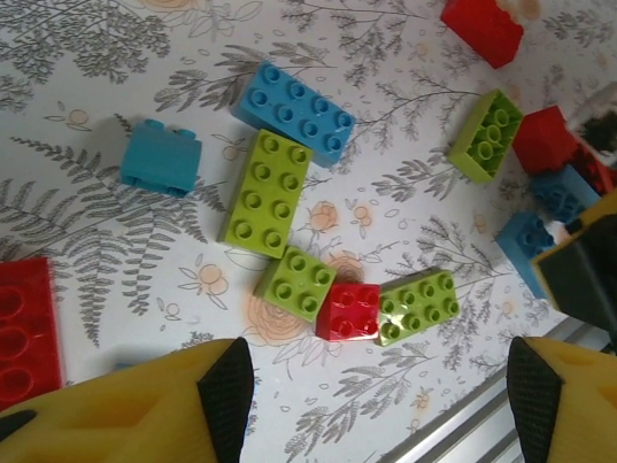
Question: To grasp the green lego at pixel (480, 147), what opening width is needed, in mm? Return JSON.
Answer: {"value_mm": 38}

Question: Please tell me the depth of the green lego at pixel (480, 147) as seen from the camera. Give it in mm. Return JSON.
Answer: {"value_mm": 323}

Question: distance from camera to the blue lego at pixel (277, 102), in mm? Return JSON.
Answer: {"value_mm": 246}

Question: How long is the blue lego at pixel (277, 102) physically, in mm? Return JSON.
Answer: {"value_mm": 61}

